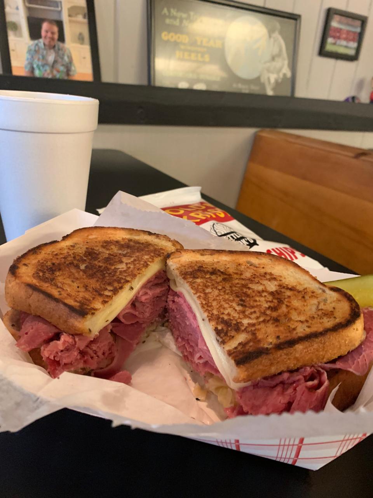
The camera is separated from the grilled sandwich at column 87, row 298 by 27.6 cm.
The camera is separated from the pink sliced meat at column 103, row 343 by 27.6 cm.
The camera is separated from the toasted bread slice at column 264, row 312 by 27.8 cm.
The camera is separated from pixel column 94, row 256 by 31.3 cm.
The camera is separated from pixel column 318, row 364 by 25.8 cm.
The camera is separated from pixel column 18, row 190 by 31.5 cm.
